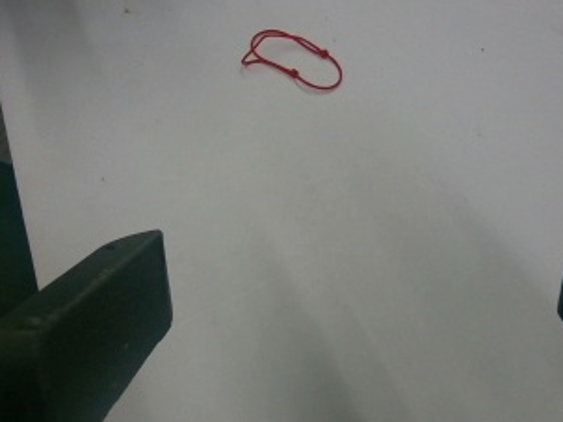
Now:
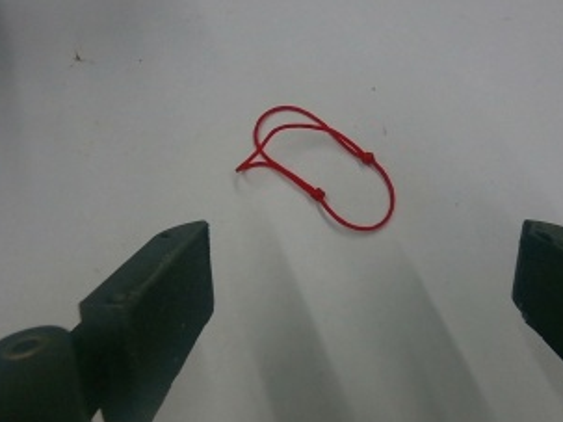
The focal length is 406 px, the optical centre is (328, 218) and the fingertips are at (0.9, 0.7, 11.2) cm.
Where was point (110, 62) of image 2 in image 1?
[149, 11]
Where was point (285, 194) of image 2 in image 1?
[273, 76]
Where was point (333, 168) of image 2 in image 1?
[303, 61]
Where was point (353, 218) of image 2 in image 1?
[317, 81]
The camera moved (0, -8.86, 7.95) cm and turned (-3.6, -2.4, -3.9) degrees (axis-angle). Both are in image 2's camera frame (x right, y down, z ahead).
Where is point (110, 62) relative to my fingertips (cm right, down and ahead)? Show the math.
Match in image 1: (149, 11)
Lens distortion: small
With the camera's turn undone = (149, 11) rotated by (3.6, 2.4, 3.9) degrees = (179, -30)
Shift in y = -30 - 62 = -92 px
Pixels from centre = -30 - 218 = -248 px
Depth = (focal length * move down - pixels from centre * move ahead) / shift = (406 * (-8.86) - (-248) * 7.95) / (-92) = (-3597.16 - (-1971.6)) / (-92) = -1625.56 / (-92) = 17.7 cm
Right of the camera = (x - centre x) * depth / focal length = (110 - 328) * 17.7 / 406 = -9.5 cm
Down from the camera = (y - centre y) * depth / focal length = (62 - 218) * 17.7 / 406 = -6.8 cm
Offset = (right, down, depth) - fingertips = (-9.5, -6.8, 17.7) - (0.9, 0.7, 11.2) = (-10.4, -7.5, 6.5) cm
Would the fingertips close on that exact spot? no
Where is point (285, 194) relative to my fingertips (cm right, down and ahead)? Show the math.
Match in image 1: (273, 76)
Lens distortion: small
With the camera's turn undone = (273, 76) rotated by (3.6, 2.4, 3.9) degrees = (300, 44)
Shift in y = 44 - 194 = -150 px
Pixels from centre = 44 - 218 = -174 px
Depth = (focal length * move down - pixels from centre * move ahead) / shift = (406 * (-8.86) - (-174) * 7.95) / (-150) = (-3597.16 - (-1383.3)) / (-150) = -2213.86 / (-150) = 14.8 cm
Right of the camera = (x - centre x) * depth / focal length = (285 - 328) * 14.8 / 406 = -1.6 cm
Down from the camera = (y - centre y) * depth / focal length = (194 - 218) * 14.8 / 406 = -0.9 cm
Offset = (right, down, depth) - fingertips = (-1.6, -0.9, 14.8) - (0.9, 0.7, 11.2) = (-2.5, -1.6, 3.6) cm
Would the fingertips close on that exact spot? no
